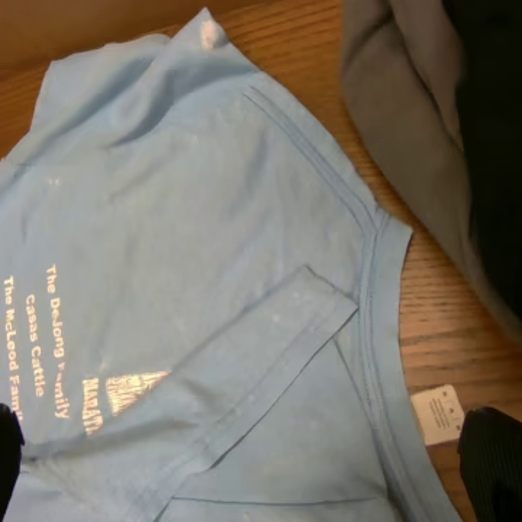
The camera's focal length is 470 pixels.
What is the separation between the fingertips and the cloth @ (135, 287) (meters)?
0.241 m
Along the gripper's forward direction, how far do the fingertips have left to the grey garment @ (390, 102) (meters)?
0.194 m
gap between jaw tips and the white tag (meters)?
0.191 m
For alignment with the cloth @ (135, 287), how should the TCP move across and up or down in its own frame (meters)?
0.073 m to the left, 0.082 m down
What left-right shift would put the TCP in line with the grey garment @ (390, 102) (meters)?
0.080 m to the right
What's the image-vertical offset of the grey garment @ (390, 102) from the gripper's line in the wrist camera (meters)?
0.043 m up
